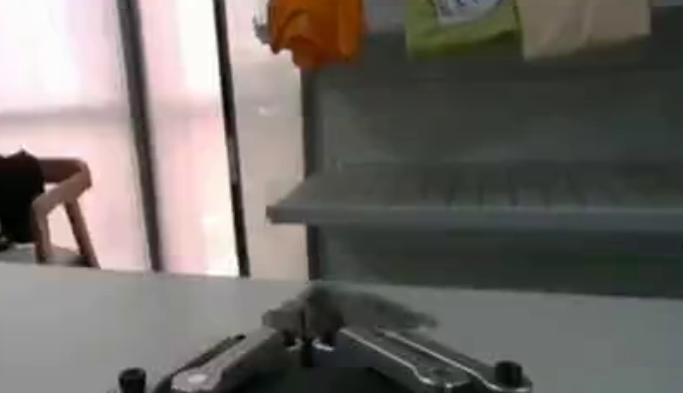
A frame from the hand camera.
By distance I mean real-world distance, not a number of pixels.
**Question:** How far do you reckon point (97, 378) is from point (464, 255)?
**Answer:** 3.7 ft

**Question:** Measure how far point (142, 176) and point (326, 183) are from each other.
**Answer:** 3.0 ft

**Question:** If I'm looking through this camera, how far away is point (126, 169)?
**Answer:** 6.6 ft

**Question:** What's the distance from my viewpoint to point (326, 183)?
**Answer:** 4.3 ft

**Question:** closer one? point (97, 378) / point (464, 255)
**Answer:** Point (97, 378)

